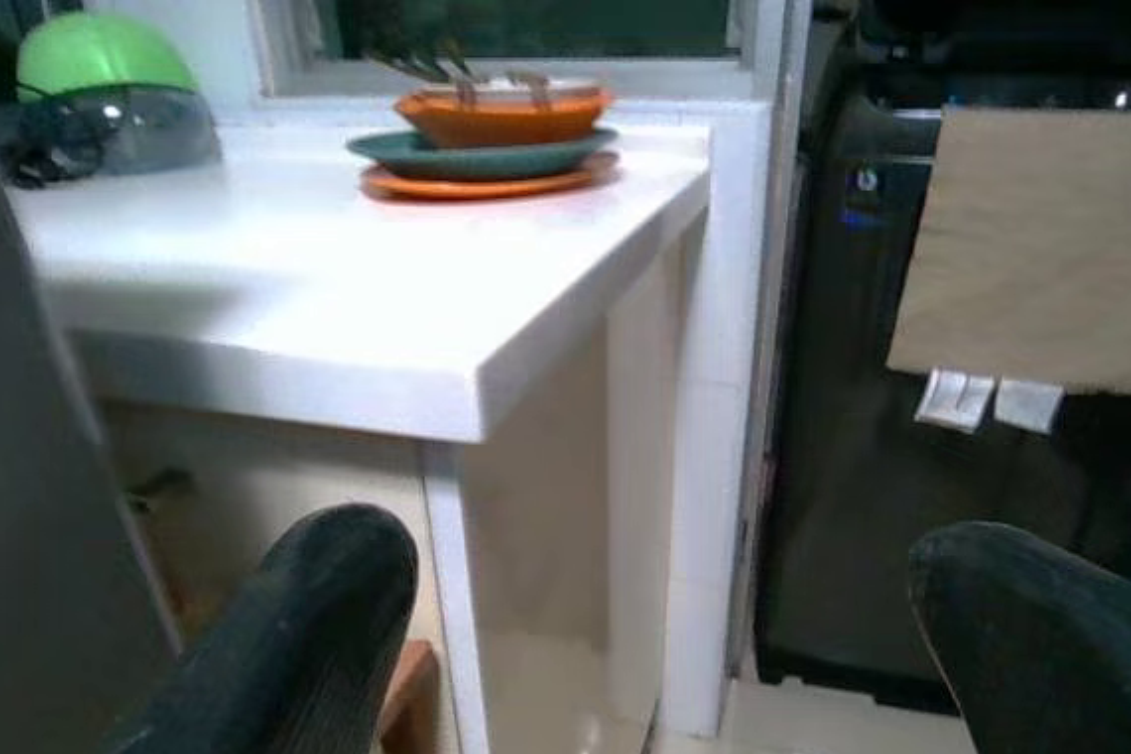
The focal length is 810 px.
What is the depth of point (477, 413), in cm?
33.1
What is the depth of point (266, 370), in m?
0.344
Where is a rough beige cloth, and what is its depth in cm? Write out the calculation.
Location: (1068, 239)
Endpoints: (1051, 382), (1075, 111)
Apparent size = √((1075 - 1051)² + (382 - 111)²) = 272 px
Physical size ≈ 27.7 cm
Depth = focal length · physical size / apparent size = 810 · 27.7 / 272 = 82.5 cm
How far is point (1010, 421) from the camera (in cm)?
93.2
